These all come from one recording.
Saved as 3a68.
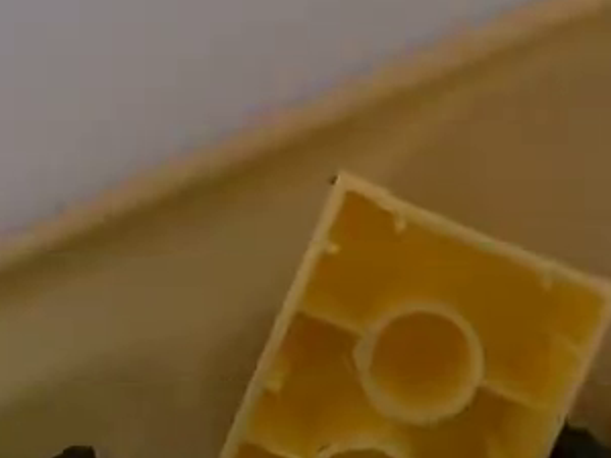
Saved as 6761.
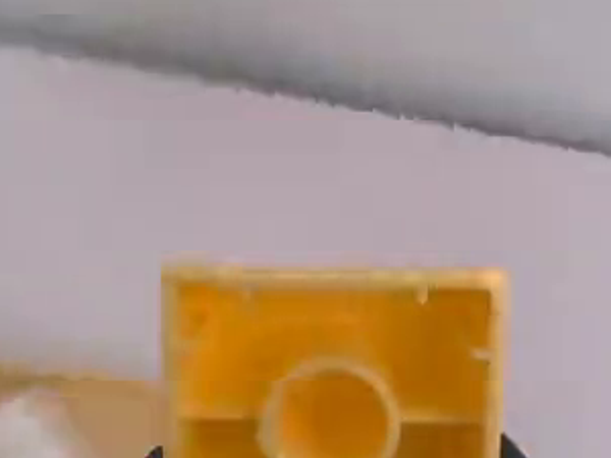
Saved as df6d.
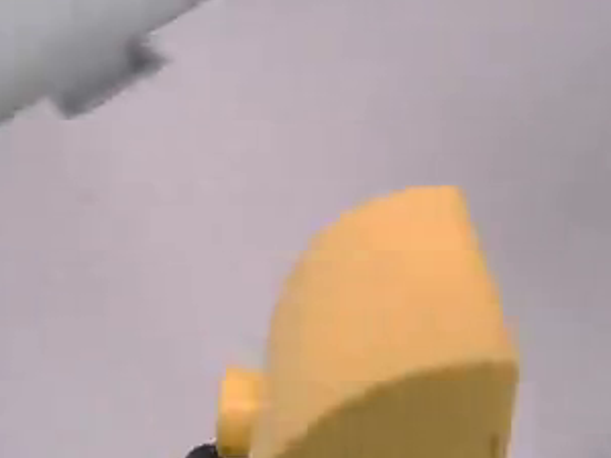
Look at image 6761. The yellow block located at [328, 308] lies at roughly 7 cm from the camera.
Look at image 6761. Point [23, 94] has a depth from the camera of 41 cm.
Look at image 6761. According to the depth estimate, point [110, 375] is 35 cm from the camera.
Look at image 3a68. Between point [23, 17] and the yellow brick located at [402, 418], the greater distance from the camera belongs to point [23, 17].
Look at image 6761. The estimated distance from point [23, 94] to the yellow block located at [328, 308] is 38 cm.
